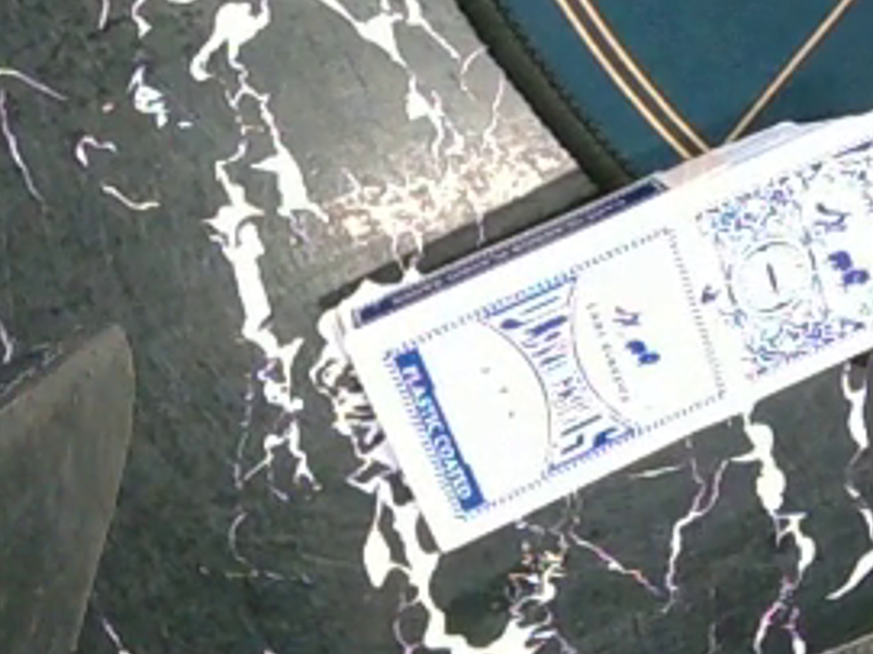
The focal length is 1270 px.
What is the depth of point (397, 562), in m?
0.34
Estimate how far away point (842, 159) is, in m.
0.32
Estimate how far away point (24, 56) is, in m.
0.28
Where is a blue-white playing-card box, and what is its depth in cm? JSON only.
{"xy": [552, 359], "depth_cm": 31.4}
